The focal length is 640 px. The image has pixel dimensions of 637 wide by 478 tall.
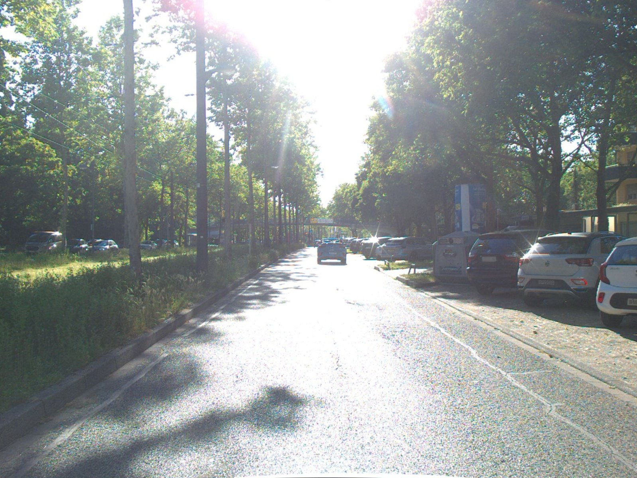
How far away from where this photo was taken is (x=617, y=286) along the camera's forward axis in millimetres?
10461

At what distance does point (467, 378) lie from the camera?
23.6ft

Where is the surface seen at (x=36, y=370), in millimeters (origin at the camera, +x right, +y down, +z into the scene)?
(-2720, 1205, 6239)

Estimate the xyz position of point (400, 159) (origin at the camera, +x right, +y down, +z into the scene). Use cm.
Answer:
(626, -578, 4903)

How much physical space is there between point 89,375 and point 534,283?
975cm

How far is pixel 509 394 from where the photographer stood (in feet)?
21.6

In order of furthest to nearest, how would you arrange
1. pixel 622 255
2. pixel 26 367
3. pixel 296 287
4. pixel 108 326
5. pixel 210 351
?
pixel 296 287
pixel 622 255
pixel 210 351
pixel 108 326
pixel 26 367

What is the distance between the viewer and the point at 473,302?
614 inches

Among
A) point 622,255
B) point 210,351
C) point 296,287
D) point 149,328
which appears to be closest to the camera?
point 210,351

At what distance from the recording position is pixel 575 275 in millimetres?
12875

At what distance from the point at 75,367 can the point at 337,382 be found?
275 centimetres

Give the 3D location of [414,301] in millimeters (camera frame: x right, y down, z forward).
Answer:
(2405, 1502, 16107)

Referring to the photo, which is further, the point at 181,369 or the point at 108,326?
the point at 108,326

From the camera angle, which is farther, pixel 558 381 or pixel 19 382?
pixel 558 381

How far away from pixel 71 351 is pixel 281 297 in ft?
33.4

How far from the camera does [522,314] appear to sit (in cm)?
1283

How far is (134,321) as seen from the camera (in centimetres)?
909

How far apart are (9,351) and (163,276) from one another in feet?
27.7

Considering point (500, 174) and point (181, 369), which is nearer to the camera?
point (181, 369)

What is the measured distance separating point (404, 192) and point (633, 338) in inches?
1873

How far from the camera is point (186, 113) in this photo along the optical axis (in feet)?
208

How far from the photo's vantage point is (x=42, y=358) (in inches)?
264

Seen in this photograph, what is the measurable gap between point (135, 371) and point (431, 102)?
98.0 ft
